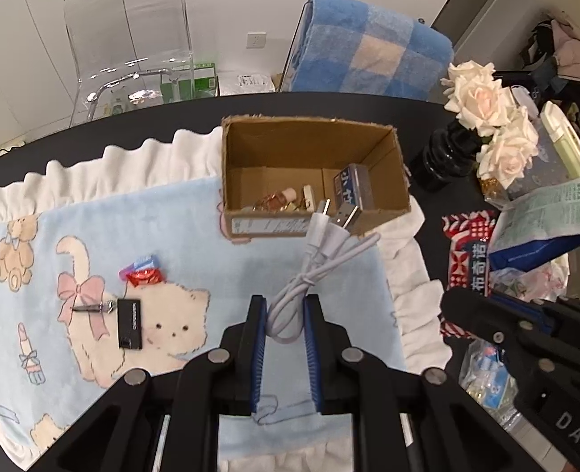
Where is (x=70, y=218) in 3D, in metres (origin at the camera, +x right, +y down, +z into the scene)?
(-0.316, -0.023, 0.301)

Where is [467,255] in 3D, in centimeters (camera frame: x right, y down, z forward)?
(31.5, 3.6, 41.1)

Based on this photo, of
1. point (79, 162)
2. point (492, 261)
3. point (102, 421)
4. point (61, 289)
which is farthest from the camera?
point (492, 261)

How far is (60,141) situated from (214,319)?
1.367 feet

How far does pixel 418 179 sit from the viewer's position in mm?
434

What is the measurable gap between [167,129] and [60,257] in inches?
10.08

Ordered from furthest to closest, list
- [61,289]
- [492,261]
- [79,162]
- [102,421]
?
[492,261] → [79,162] → [61,289] → [102,421]

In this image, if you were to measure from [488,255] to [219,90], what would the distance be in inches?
45.62

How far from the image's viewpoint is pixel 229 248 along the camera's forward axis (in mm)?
339

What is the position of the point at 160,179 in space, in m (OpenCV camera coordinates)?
(-0.180, -0.079, 0.346)

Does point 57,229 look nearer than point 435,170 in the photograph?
Yes

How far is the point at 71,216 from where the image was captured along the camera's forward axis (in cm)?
30.2

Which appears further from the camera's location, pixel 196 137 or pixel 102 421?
pixel 196 137

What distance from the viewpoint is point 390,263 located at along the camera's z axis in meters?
0.366

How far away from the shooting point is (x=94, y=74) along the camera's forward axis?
64.7cm

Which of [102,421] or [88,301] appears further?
[88,301]

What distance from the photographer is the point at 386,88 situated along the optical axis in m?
0.624

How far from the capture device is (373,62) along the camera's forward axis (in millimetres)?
551

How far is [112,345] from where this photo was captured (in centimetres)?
27.4

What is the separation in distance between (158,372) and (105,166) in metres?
0.289

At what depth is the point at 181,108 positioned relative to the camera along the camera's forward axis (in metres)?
0.395

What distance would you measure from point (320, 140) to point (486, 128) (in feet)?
0.717

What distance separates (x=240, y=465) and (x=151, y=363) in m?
0.175
